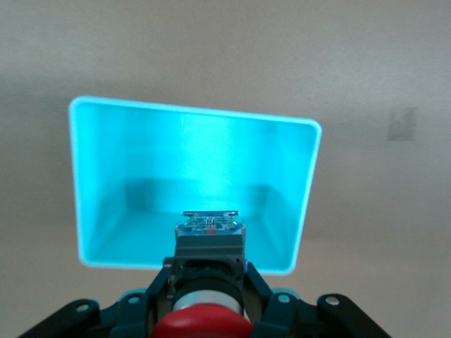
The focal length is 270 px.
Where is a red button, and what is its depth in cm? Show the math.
Location: (204, 325)
Edges: (161, 320), (246, 320)
Size in pixels = 246 − 161 = 85 px
Real size ≈ 3.0 cm
Distance = focal length × real size / size in pixels = 270 × 3.0 / 85 = 9.5 cm
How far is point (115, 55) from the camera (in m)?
0.204
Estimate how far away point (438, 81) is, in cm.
22.7
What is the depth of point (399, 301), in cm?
29.6
